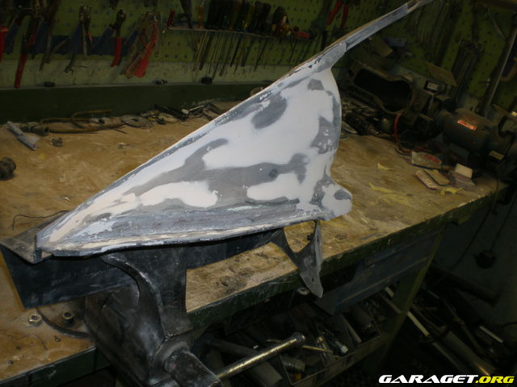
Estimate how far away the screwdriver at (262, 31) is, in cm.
194.5
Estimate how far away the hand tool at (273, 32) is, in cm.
197.9
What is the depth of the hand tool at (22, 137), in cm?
144.1
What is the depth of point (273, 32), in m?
1.964
